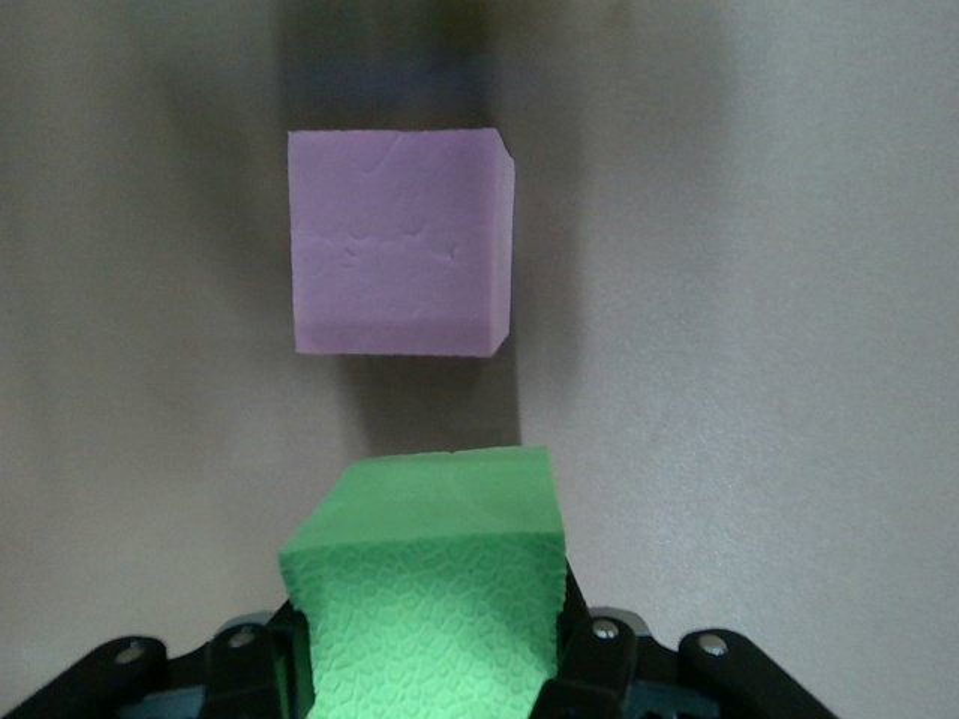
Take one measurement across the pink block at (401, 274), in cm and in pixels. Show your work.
Physical span: about 6.0 cm
Opposite edges: (401, 131), (401, 354)
Span in the image = 354 - 131 = 223 px
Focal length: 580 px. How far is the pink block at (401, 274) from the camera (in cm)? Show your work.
Depth = focal length * physical span / span in the image = 580 * 6.0 / 223 = 15.6 cm
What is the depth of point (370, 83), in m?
0.21
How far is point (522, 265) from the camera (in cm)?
21.6
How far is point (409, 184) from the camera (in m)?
0.15
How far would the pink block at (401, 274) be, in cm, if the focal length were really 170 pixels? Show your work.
Depth = focal length * physical span / span in the image = 170 * 6.0 / 223 = 4.6 cm
